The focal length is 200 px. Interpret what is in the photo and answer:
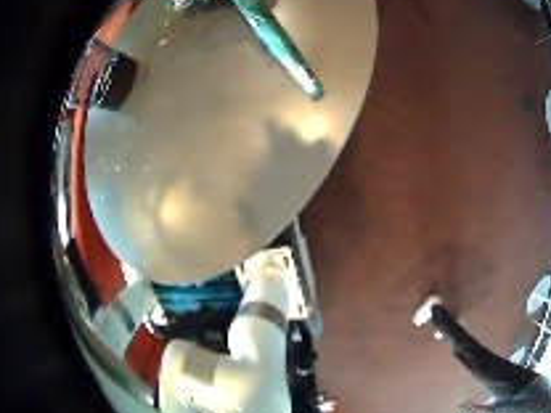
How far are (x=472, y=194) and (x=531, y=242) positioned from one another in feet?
3.484

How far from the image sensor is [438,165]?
2.932 feet

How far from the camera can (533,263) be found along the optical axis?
0.738 metres

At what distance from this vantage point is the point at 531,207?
688mm

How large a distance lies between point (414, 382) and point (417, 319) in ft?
3.155

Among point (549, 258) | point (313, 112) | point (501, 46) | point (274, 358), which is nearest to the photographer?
point (274, 358)

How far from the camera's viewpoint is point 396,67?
0.865 metres

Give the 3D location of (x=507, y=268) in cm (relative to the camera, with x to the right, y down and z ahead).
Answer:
(185.6, 63.4, 84.7)

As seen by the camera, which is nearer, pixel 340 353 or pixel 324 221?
pixel 324 221

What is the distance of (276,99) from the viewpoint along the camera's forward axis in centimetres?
33.7

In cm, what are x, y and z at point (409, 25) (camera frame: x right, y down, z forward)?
(61.8, -118.1, 78.9)

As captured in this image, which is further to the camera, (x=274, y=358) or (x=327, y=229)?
(x=327, y=229)

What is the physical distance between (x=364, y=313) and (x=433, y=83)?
5.276 ft

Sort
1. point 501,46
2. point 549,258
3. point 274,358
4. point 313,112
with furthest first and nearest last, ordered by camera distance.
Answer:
point 549,258, point 501,46, point 313,112, point 274,358

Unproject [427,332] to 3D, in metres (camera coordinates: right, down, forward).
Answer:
(1.041, 1.079, 1.120)

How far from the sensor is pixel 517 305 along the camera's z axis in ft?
2.814

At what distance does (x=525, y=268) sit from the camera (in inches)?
30.69

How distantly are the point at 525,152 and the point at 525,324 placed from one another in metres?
2.361

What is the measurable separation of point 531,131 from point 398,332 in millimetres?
2110

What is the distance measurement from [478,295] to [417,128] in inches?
59.61

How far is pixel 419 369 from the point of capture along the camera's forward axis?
1.217 meters

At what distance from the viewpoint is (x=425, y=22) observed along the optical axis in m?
0.751

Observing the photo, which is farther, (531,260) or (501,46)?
(531,260)
